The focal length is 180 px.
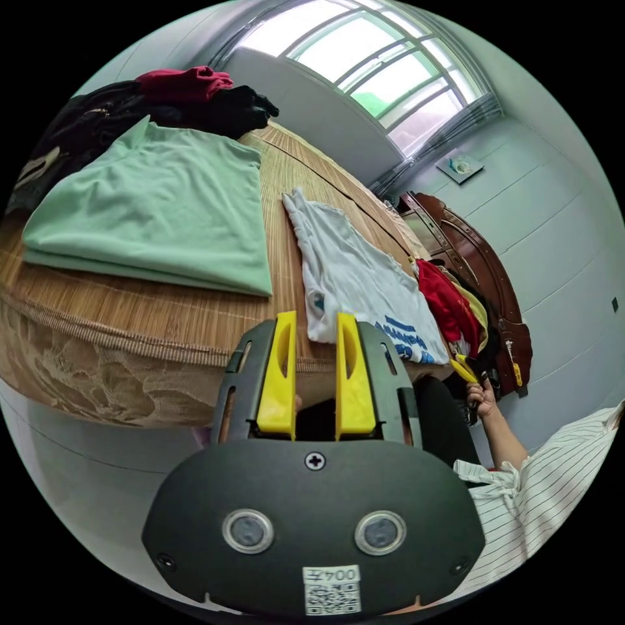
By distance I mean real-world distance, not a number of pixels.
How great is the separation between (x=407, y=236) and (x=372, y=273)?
1.65 m

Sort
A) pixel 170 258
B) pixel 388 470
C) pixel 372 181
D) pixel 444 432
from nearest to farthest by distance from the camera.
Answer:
pixel 388 470 → pixel 170 258 → pixel 444 432 → pixel 372 181

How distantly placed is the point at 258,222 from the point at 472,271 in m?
2.02

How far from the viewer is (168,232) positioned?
0.17 m

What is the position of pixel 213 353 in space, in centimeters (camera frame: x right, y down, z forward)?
(-9.4, 3.2, 15.6)

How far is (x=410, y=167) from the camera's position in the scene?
6.673 feet

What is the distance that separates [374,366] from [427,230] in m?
2.41

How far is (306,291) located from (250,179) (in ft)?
0.97

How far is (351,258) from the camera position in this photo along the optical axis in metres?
0.42

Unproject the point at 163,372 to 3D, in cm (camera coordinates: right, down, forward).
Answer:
(-13.9, 4.9, 13.1)

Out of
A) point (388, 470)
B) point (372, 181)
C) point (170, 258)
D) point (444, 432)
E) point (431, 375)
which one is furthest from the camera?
point (372, 181)

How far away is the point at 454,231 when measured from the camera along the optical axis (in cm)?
164.3

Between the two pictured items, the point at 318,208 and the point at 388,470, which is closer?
the point at 388,470

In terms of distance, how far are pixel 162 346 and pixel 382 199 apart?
9.663 feet

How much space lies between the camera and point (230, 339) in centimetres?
17.3

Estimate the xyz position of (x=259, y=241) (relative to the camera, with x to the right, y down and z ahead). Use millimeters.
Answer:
(-80, -111, 248)

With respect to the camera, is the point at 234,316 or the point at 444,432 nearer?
the point at 234,316

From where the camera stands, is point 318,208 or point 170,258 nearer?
point 170,258

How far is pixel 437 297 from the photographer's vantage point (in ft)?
2.76

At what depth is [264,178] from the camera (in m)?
0.39

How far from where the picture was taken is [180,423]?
0.17 m

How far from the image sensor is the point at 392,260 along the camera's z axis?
0.57m
